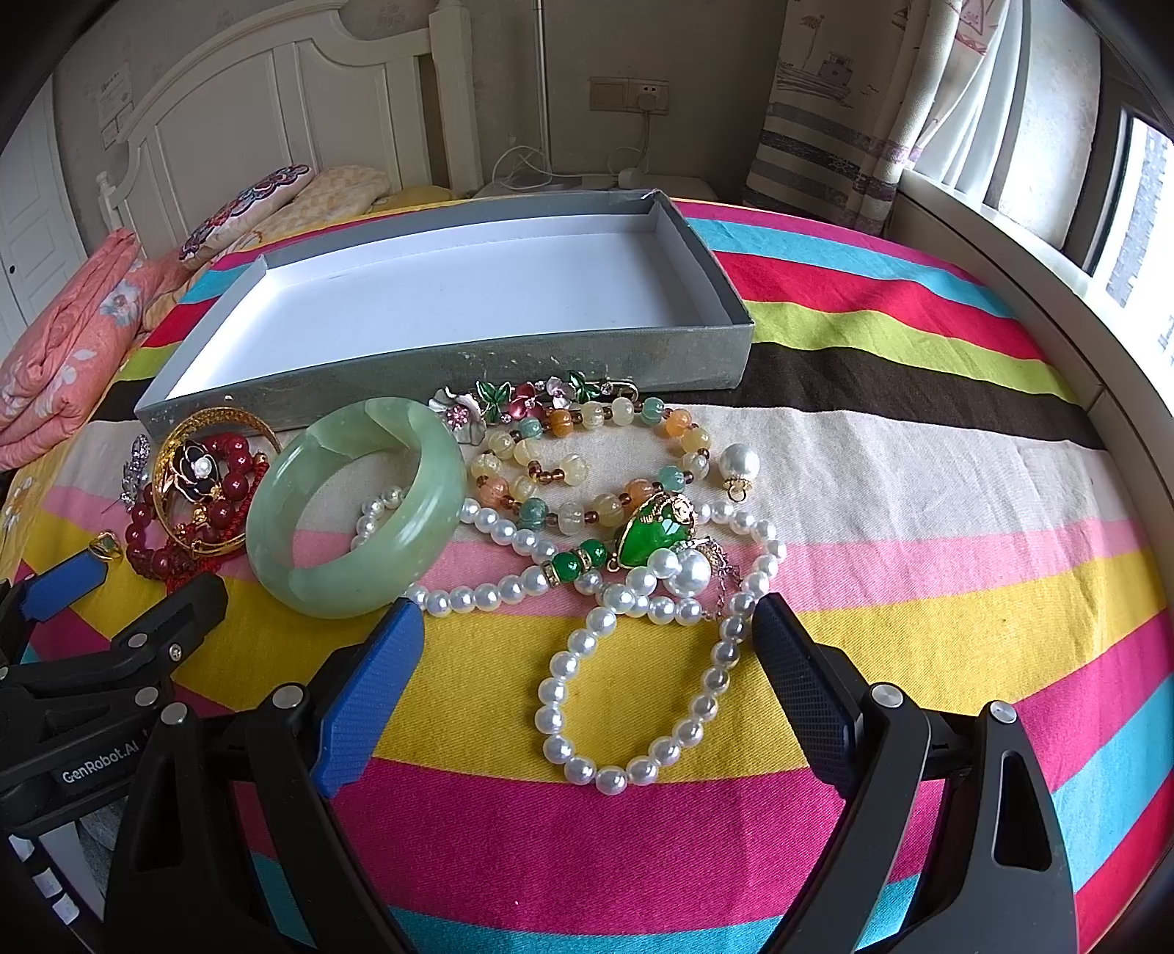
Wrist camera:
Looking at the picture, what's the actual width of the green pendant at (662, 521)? 1.3 cm
